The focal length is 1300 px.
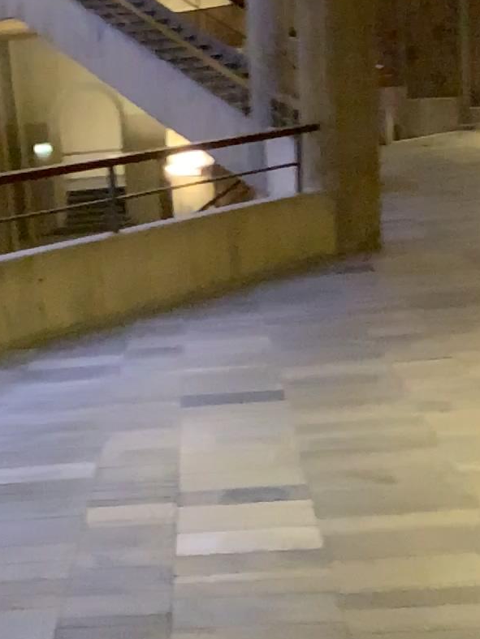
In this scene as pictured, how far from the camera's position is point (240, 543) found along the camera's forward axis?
3.87 m

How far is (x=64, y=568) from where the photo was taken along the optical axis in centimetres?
377

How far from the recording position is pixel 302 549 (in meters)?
3.80

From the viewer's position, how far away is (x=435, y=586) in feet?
11.4
